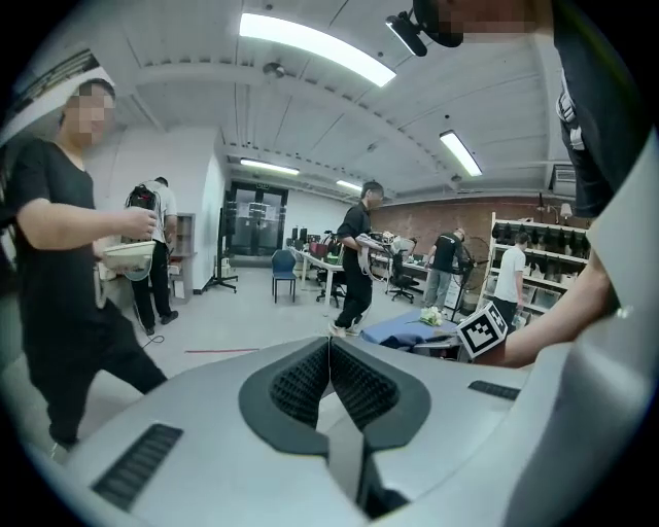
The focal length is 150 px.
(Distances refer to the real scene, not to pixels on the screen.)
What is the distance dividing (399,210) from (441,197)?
4.955ft

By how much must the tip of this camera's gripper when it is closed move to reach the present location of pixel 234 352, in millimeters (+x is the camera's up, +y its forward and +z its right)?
(-844, 1128, -908)

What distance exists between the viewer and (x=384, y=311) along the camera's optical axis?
2.619 metres

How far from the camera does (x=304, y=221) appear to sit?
209.22 inches

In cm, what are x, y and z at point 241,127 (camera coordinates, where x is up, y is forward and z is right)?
(232.1, 202.2, -150.9)

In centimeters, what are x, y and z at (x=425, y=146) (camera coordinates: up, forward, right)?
(200.4, 213.3, 173.2)

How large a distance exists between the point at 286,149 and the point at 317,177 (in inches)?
61.40

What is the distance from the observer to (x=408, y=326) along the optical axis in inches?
33.00

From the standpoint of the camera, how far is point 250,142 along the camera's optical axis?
2.559 m

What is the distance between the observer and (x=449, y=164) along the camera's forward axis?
2409mm

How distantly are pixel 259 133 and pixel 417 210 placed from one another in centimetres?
446.3

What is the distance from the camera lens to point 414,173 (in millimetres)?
3206

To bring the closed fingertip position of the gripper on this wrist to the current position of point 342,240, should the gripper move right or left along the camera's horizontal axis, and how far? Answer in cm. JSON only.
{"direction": "right", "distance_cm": 12.5}

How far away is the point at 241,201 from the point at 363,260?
15.985 ft

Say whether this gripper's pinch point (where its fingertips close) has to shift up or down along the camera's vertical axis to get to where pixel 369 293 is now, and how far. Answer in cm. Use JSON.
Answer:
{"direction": "down", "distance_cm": 29.1}

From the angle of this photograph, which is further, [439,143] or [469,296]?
[469,296]

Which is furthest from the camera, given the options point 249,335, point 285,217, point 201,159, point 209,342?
point 285,217

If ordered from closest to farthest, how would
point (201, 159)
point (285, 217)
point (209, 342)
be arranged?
point (209, 342) < point (201, 159) < point (285, 217)

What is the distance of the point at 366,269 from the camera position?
1378 mm

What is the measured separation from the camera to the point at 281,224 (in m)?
5.196

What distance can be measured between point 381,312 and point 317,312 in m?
1.128

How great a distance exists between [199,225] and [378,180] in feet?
14.472

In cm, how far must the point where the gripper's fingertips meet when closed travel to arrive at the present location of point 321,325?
207.0

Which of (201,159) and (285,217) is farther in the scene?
(285,217)

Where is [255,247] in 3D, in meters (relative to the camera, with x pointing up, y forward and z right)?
(0.407, 4.981, -2.428)

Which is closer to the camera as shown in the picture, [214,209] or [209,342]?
[209,342]

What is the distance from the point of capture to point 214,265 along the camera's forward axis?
10.474 feet
